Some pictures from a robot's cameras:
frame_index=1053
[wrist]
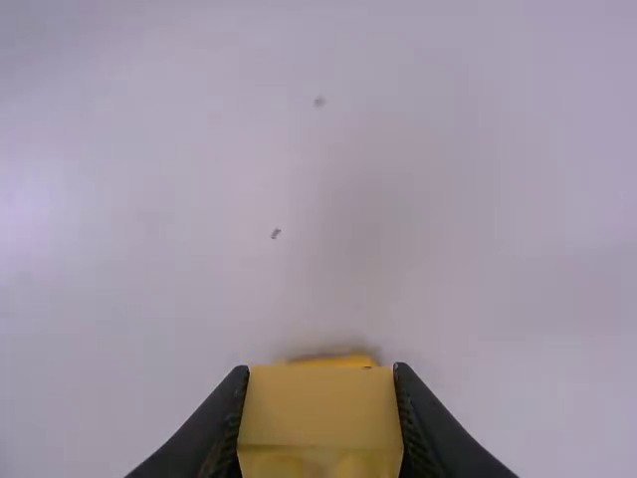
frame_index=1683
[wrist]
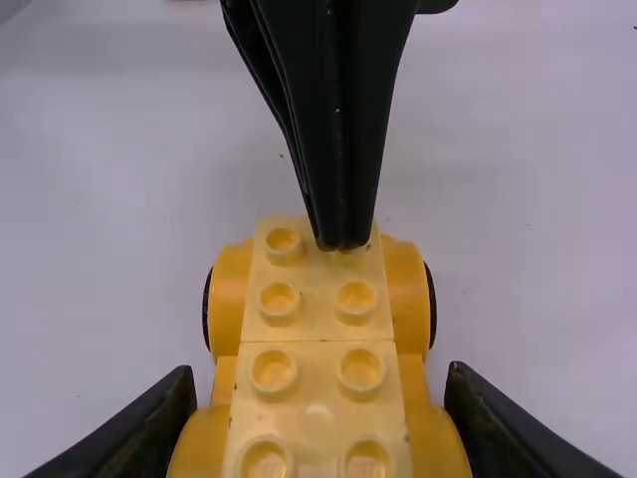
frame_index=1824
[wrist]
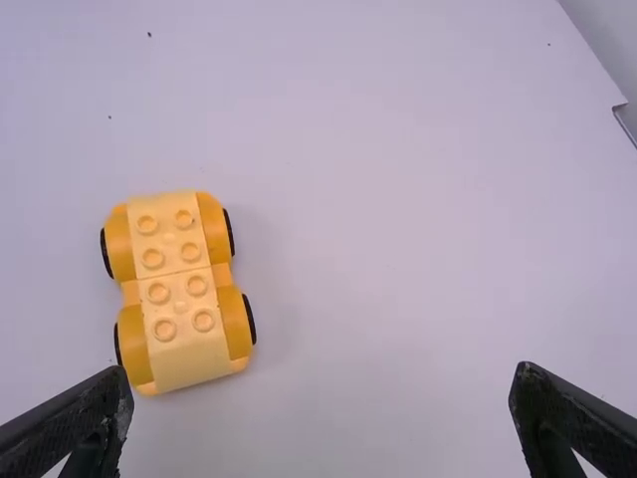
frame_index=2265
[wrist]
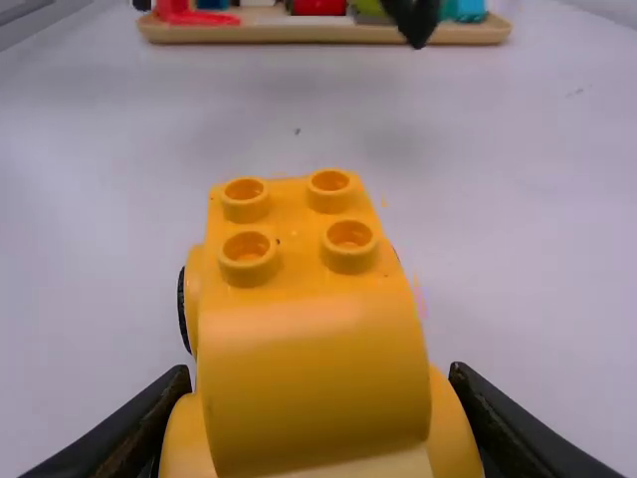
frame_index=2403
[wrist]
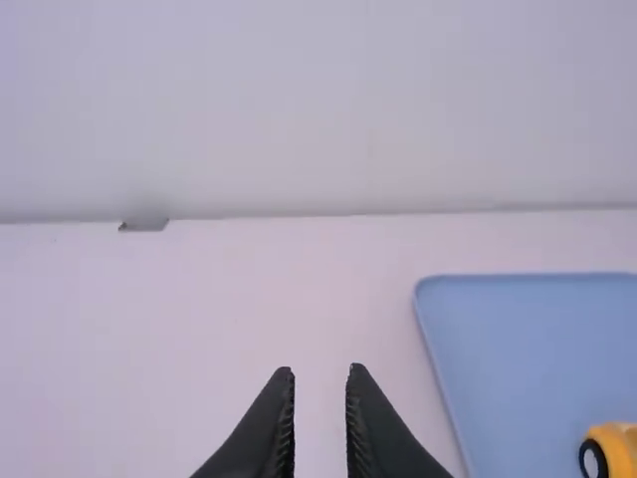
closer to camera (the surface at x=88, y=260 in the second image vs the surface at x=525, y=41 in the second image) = surface at x=88, y=260 in the second image
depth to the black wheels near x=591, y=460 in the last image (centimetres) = 26
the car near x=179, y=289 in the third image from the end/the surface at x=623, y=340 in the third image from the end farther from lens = surface at x=623, y=340 in the third image from the end
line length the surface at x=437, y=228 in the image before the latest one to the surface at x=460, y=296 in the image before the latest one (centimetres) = 4
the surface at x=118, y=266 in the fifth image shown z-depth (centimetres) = 47
